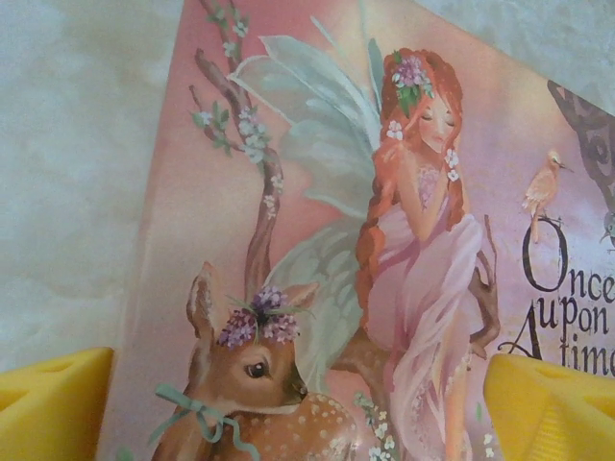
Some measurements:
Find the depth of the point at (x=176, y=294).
77 millimetres

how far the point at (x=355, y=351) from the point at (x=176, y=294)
47 millimetres

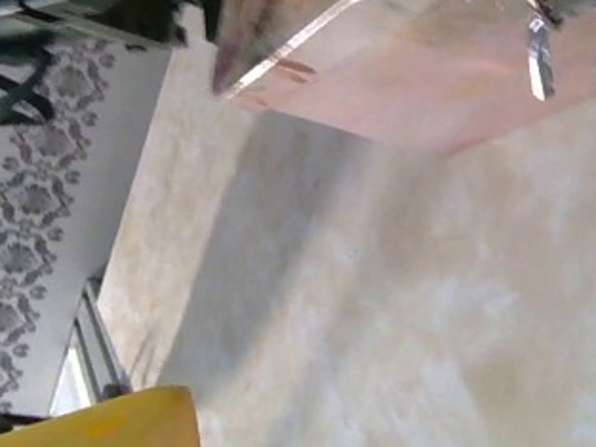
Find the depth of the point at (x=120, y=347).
621 millimetres

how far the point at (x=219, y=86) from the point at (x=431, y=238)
92 millimetres

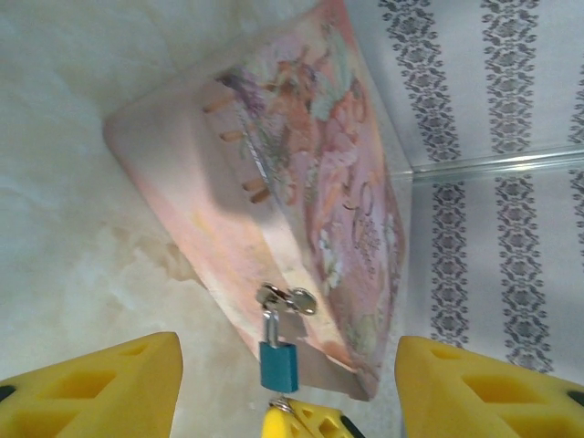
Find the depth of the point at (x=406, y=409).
87 millimetres

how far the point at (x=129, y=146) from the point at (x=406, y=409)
163 millimetres

